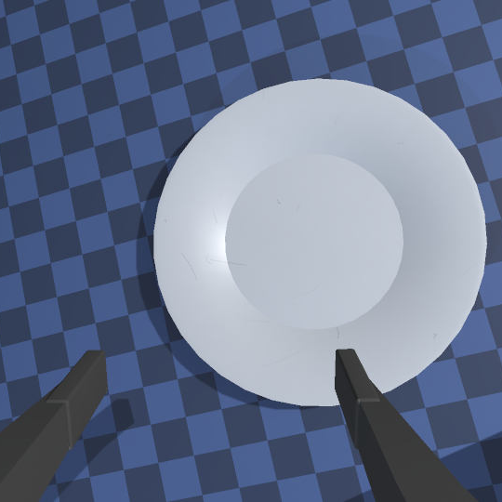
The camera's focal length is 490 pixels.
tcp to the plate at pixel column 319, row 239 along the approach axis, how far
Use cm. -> 12.1 cm
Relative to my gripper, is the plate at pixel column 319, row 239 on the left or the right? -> right
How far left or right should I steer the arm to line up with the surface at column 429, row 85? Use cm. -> 10.2 cm right
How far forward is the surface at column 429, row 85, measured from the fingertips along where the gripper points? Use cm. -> 14.1 cm
